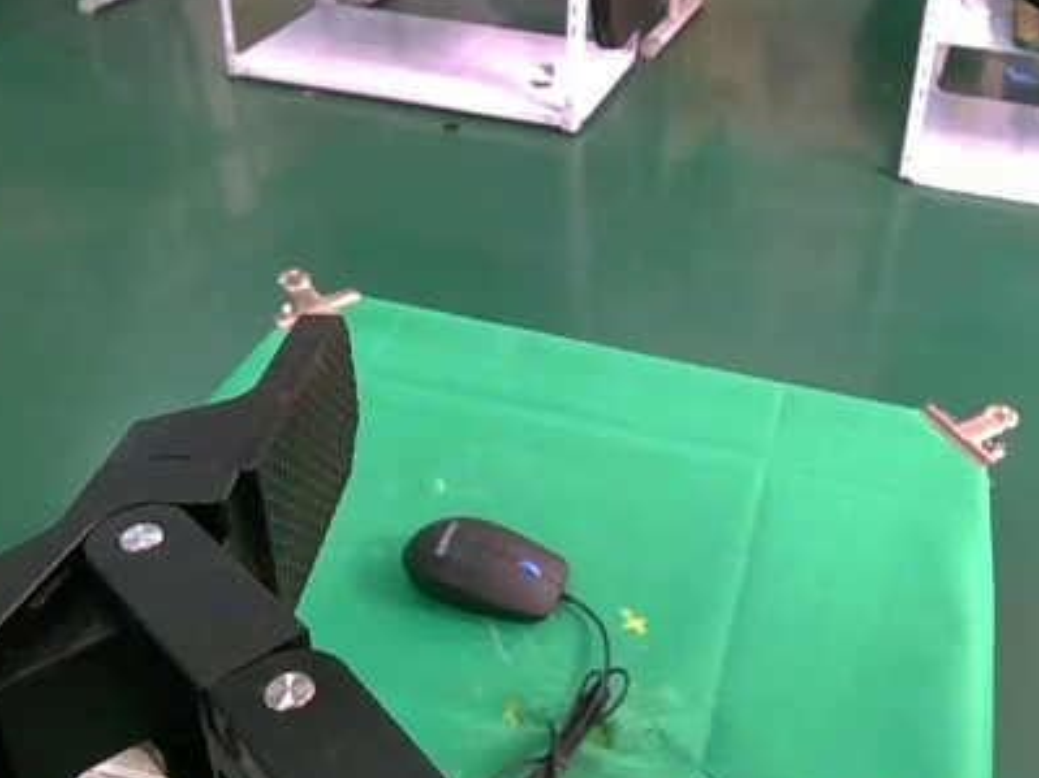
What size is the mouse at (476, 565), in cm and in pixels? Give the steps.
Actual size ≈ 10.3 cm
Opposite edges: (409, 543), (562, 594)
Size in the image = √((562 − 409)² + (594 − 543)²) = 161 px
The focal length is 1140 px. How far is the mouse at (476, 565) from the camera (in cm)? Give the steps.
Depth = focal length × actual size ÷ size in the image = 1140 × 10.3 ÷ 161 = 72.9 cm
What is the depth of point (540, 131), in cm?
278.9
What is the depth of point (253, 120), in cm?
276.7
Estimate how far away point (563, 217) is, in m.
2.449
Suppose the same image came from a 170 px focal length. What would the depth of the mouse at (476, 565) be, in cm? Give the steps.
Depth = focal length × actual size ÷ size in the image = 170 × 10.3 ÷ 161 = 10.9 cm
